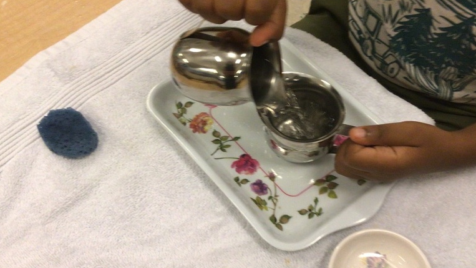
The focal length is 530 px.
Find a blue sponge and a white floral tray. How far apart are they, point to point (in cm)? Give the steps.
Blue sponge: pixel (68, 133), depth: about 43.7 cm
White floral tray: pixel (265, 174), depth: about 43.8 cm
Gap in the image plane: about 16.7 cm
Depth gap = 43.8 - 43.7 = 0.1 cm
Distance = sqrt(gap in the image plane^2 + depth gap^2) = sqrt(16.7^2 + 0.1^2) = 16.7 cm
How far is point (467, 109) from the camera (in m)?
0.480
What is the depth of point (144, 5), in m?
0.515
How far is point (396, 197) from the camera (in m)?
0.420
